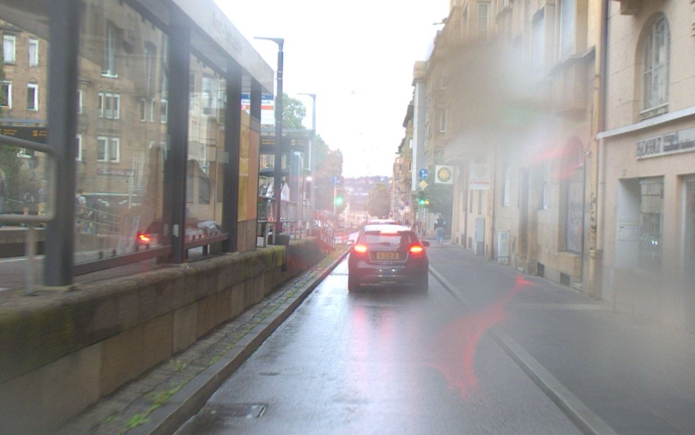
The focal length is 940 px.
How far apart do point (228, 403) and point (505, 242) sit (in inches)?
954

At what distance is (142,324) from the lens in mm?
7543

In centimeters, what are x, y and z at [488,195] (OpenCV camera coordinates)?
(587, -86, 3905)

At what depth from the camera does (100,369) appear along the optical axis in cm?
684

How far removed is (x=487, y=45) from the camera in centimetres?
3941

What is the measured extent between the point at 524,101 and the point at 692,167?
14754 millimetres

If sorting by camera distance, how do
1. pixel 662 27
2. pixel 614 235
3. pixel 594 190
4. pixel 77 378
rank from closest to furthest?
1. pixel 77 378
2. pixel 662 27
3. pixel 614 235
4. pixel 594 190

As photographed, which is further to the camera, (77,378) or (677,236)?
(677,236)

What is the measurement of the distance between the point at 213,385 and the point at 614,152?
1149cm

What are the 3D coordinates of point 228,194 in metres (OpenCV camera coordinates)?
(-1.70, -0.32, 13.58)

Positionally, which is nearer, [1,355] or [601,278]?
[1,355]

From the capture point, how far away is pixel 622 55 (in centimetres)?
1720

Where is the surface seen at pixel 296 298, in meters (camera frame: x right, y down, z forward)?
(-0.93, 1.40, 17.32)

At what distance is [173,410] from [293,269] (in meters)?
14.4

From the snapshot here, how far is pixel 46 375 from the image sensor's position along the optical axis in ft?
18.8

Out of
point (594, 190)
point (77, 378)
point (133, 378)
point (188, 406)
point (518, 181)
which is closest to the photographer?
point (77, 378)

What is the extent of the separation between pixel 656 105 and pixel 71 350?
12.1 metres

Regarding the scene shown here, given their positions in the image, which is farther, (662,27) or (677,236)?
(662,27)

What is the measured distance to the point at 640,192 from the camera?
1722 centimetres

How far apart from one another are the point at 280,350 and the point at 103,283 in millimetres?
4210

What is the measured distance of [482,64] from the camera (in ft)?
129

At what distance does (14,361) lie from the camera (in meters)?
4.92

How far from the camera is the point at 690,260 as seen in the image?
13638 mm
